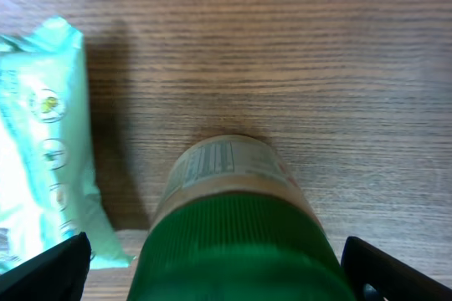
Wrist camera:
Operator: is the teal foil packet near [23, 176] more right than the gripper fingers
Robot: no
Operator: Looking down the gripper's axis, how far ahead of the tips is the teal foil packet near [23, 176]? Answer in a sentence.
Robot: Moving straight along its axis, the tool tip reaches the level of the teal foil packet near [23, 176] after 3.0 centimetres.
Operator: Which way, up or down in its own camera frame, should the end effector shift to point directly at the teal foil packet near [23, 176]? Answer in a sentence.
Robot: To face the teal foil packet near [23, 176] head-on, the arm should shift in its camera frame up.
